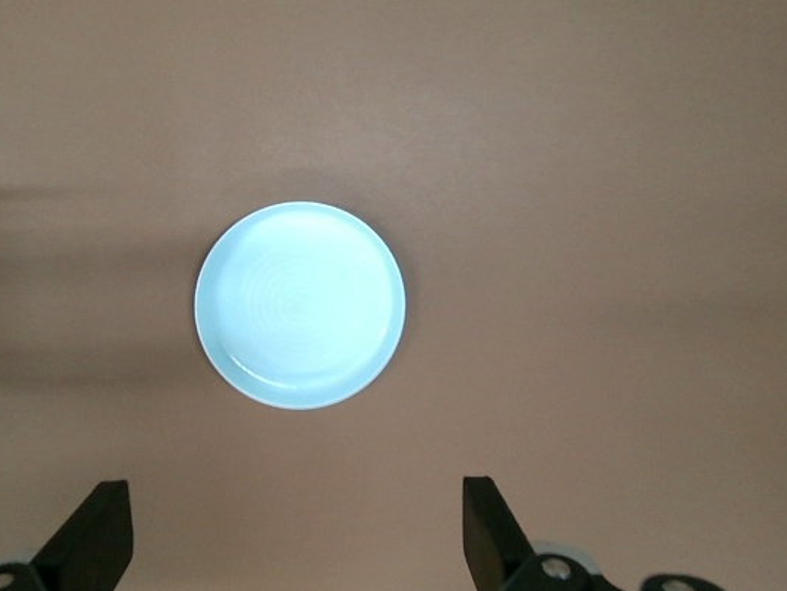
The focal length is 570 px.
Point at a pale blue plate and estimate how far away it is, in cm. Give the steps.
Pixel: (299, 295)
Edge pixels: (196, 306), (404, 306)
Span in pixels = 404 - 196 = 208 px
Actual span: about 18.5 cm
Distance from the camera = focal length * actual span / span in pixels = 570 * 18.5 / 208 = 50.7 cm
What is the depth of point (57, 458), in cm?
51.7
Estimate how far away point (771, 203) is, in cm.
53.2
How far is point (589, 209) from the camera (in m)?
0.519
